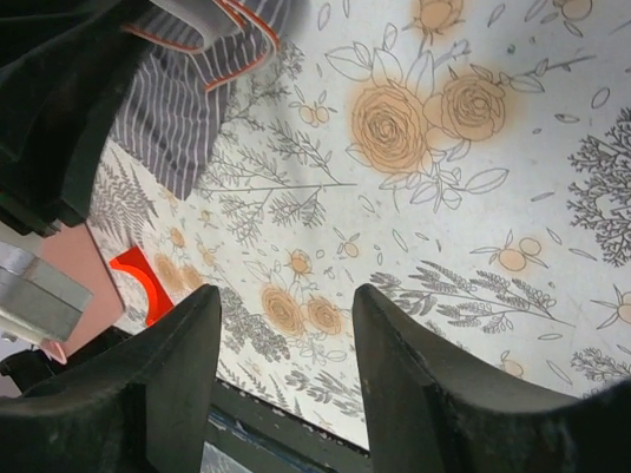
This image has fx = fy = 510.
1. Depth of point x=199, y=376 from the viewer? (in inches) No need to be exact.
5 inches.
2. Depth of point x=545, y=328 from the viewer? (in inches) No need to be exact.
9 inches.
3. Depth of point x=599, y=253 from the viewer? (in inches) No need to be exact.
8 inches.
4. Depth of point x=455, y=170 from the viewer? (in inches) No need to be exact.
9 inches.
